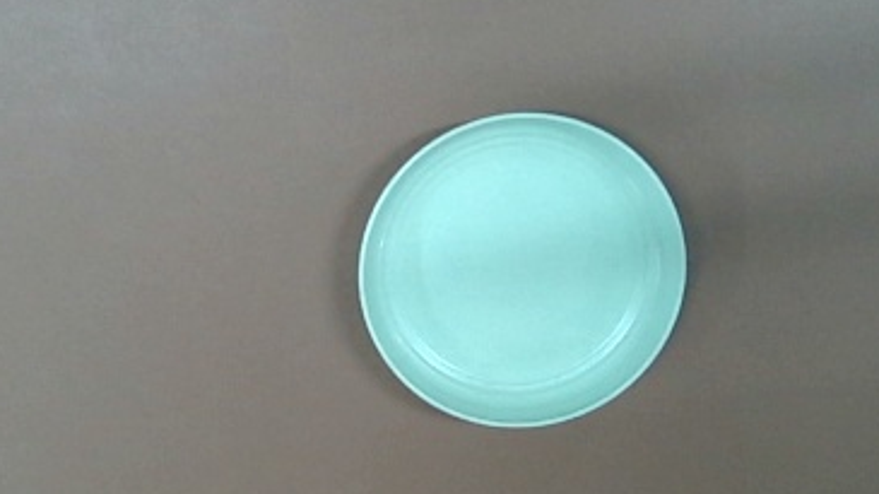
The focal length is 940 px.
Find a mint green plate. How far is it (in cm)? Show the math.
Location: (523, 273)
Opposite edges: (357, 271), (685, 271)
Size in the image = 685 - 357 = 328 px
Real size: about 20.4 cm
Depth = focal length * real size / size in the image = 940 * 20.4 / 328 = 58.5 cm
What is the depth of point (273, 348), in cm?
61.4
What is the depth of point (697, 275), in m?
0.596
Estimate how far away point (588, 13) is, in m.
0.560
